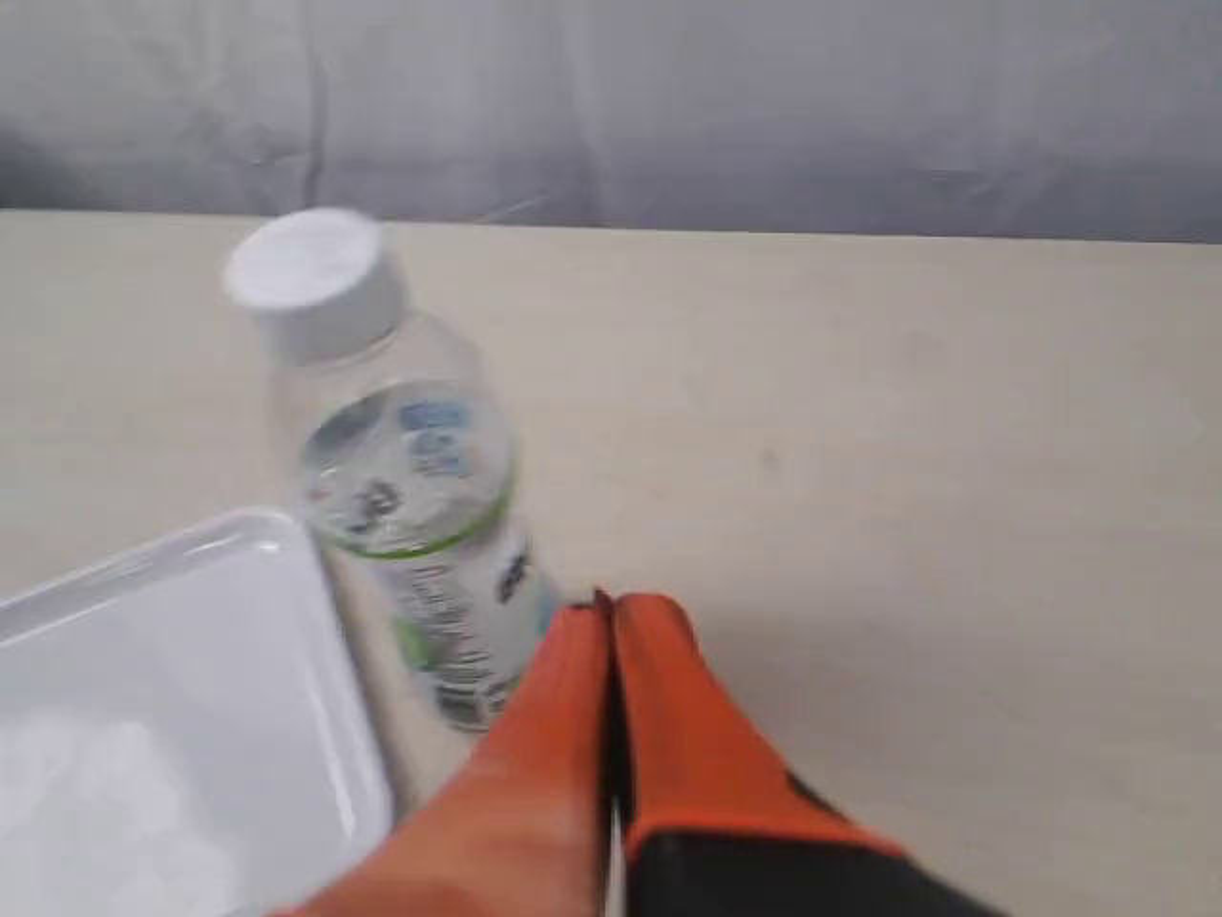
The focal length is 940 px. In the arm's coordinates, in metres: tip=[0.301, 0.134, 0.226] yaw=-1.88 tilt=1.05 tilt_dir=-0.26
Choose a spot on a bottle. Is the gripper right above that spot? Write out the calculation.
Bottle: at (392, 430)
Spot straight below the gripper: below the picture
Gap right in the picture ≈ -0.066 m
Gap up in the picture ≈ 0.110 m
Picture right, in the arm's axes = (cos(yaw), sin(yaw)) = (cos(-1.88), sin(-1.88)) = (-0.304, -0.953)
Picture up, in the arm's axes = (-sin(yaw), cos(yaw)) = (0.953, -0.304)
Move = gap right × picture right + gap up × picture up = -0.066 × (-0.304, -0.953) + 0.110 × (0.953, -0.304) = (0.125, 0.029) m
Goal = tip + move = (0.301, 0.134) + (0.125, 0.029) = (0.426, 0.163) m
Length of the move = √(0.125² + 0.029²) = 0.128 m
Lined up (within 0.02 m)? 0.128 ≥ 0.02, so no
